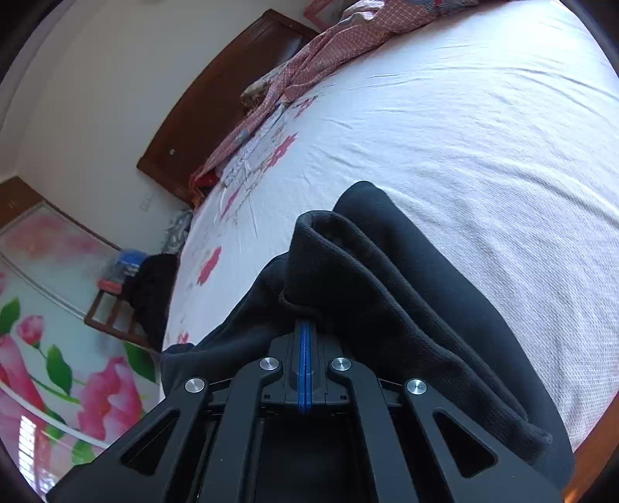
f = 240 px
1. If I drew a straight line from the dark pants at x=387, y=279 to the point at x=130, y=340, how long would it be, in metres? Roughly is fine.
1.34 metres.
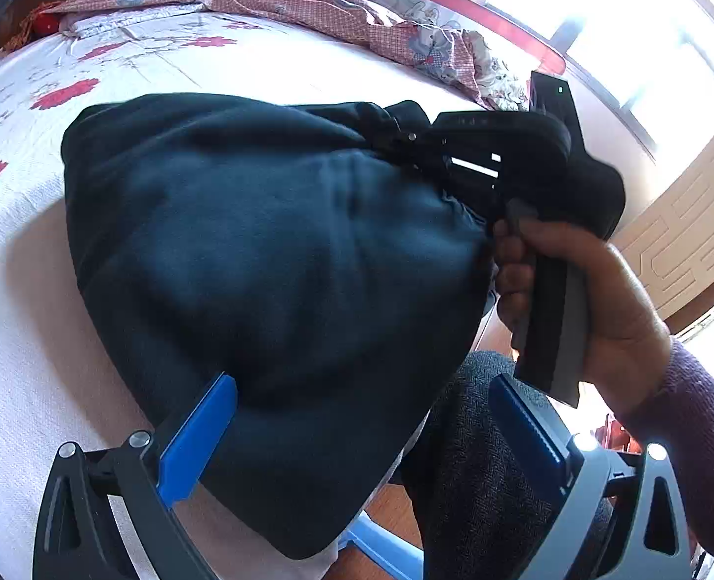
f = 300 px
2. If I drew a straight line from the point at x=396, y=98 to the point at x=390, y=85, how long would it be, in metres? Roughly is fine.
0.07 metres.
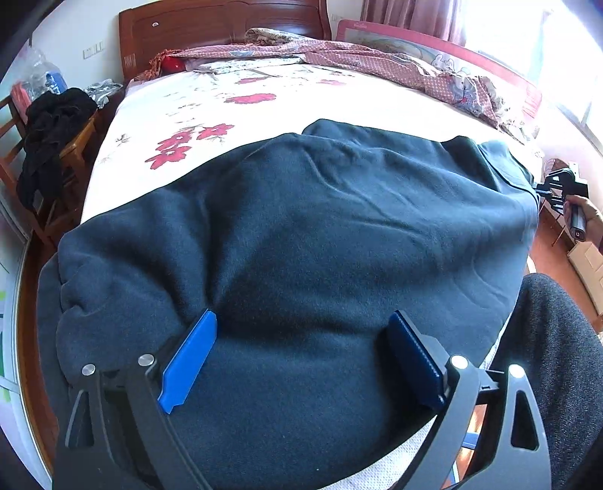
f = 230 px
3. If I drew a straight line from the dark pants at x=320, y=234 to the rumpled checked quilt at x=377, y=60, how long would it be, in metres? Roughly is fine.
1.07 metres.
